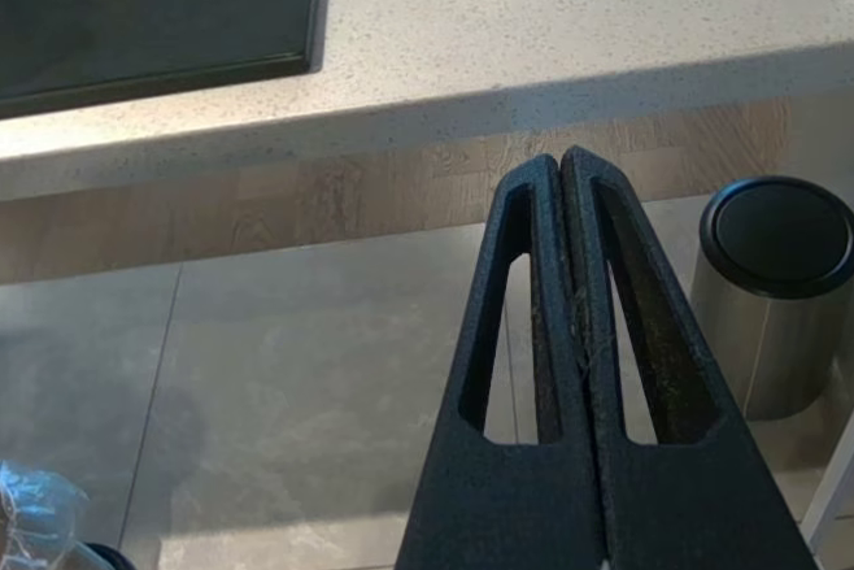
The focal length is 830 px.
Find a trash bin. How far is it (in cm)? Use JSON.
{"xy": [781, 244], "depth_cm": 105.0}
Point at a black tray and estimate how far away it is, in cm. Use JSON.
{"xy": [130, 0], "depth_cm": 61.4}
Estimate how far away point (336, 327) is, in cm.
140.7
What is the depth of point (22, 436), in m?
1.340
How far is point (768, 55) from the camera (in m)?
0.500
